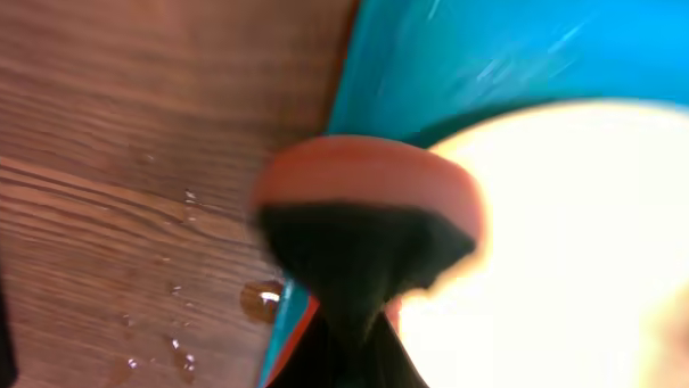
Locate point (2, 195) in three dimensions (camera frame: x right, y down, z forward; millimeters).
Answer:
(-160, 1, 173)

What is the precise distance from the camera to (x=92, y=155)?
0.531ft

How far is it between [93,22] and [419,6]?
0.408 ft

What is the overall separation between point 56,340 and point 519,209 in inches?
9.58

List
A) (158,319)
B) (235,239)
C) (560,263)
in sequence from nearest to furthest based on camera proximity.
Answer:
1. (560,263)
2. (235,239)
3. (158,319)

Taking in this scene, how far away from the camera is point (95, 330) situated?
0.642 ft

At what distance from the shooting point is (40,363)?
0.681ft

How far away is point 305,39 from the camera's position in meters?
0.137

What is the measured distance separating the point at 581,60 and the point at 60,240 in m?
0.235

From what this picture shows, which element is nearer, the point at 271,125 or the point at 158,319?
the point at 271,125

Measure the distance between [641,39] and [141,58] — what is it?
18.1cm

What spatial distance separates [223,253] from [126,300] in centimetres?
6.2

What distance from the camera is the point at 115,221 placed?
17.2cm

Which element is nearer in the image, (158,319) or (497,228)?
(497,228)

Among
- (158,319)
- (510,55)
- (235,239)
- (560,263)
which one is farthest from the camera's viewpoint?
(158,319)

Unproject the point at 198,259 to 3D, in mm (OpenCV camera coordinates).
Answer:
(-68, 31, 174)

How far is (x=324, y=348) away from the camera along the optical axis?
0.238 ft

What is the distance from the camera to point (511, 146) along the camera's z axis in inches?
5.28

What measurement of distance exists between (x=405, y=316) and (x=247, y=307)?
0.251ft

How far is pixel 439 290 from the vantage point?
0.508 ft

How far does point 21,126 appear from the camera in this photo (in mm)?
161

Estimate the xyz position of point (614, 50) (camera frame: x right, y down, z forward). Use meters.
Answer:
(0.091, -0.048, 0.122)
